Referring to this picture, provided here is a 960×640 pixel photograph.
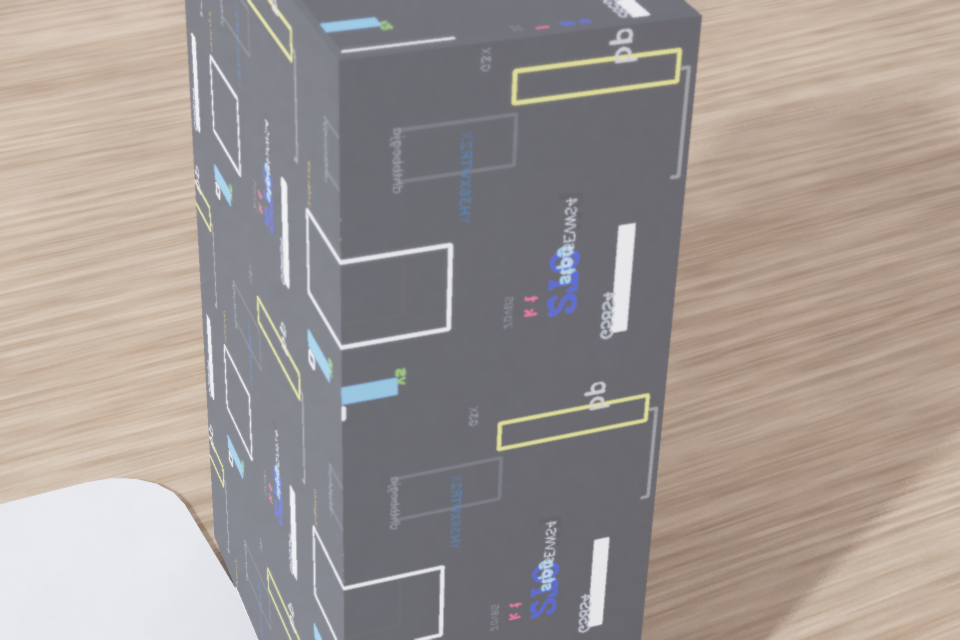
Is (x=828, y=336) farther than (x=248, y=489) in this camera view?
Yes

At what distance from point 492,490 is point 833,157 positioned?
1.046 feet

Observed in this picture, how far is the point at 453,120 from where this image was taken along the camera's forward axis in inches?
10.70

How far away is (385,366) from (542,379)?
0.03 meters

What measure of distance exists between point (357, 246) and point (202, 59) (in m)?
0.09

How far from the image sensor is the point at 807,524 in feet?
1.43

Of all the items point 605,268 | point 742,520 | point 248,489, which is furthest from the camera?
point 742,520

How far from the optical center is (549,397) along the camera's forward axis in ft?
1.00

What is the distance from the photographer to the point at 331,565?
315 mm

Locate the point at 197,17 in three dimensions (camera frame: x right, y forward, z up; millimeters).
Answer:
(-52, 345, 56)

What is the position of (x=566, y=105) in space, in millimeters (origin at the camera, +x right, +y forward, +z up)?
(13, 278, 32)

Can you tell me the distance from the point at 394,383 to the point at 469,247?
0.083 feet

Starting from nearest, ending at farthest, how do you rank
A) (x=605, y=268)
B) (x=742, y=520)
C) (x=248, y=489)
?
(x=605, y=268)
(x=248, y=489)
(x=742, y=520)

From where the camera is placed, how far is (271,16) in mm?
292

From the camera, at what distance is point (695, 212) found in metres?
0.56

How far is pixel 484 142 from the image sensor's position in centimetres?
27.6

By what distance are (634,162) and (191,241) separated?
27.4 centimetres

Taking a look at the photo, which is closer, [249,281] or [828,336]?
[249,281]

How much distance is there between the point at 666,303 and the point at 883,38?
410 millimetres

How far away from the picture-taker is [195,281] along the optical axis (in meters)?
0.52

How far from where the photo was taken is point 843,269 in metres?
0.54

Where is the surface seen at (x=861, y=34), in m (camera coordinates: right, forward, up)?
(0.139, 0.686, 0.104)

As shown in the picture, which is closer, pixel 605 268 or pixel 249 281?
pixel 605 268
